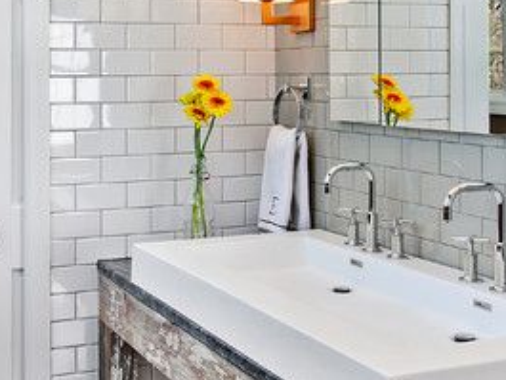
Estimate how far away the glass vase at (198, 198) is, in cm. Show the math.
Edge pixels: (199, 167), (199, 238)
True size ≈ 21.8 cm
Size in the image = 238 - 167 = 71 px
Focal length ≈ 1030 px
Depth = focal length · true size / size in the image = 1030 · 21.8 / 71 = 316.3 cm
